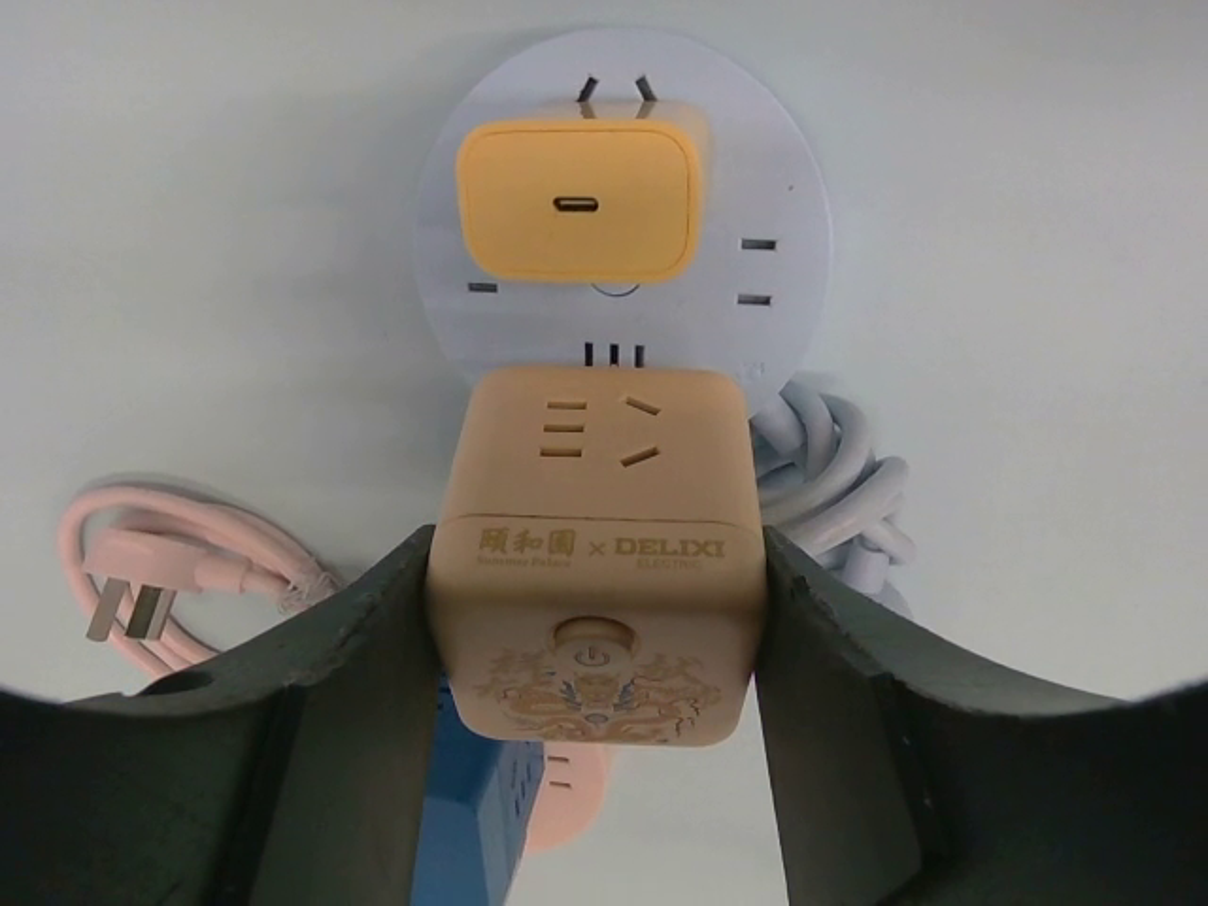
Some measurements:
Could you tell me whether the tan DELIXI cube adapter at pixel column 597, row 501 would fit into a gap 0.1 meters wide?
Answer: Yes.
Which one is more distant from the lens: the yellow charger at pixel column 578, row 199 or the round socket hub at pixel column 784, row 208?
Answer: The round socket hub.
